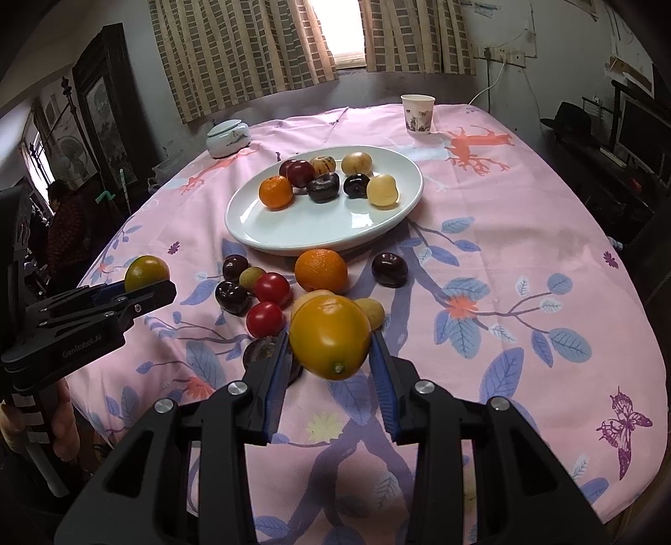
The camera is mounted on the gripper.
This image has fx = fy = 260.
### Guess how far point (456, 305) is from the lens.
19.3 centimetres

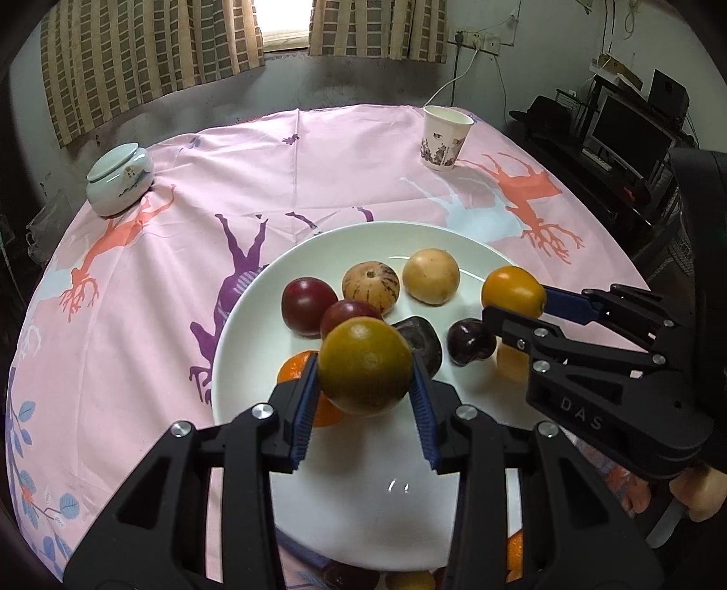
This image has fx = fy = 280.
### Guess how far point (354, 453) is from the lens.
15.2 centimetres

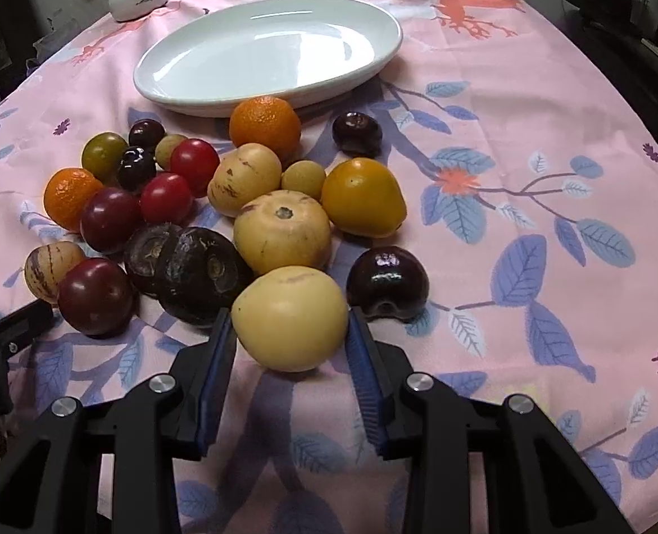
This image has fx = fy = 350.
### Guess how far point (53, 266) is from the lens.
14.1 centimetres

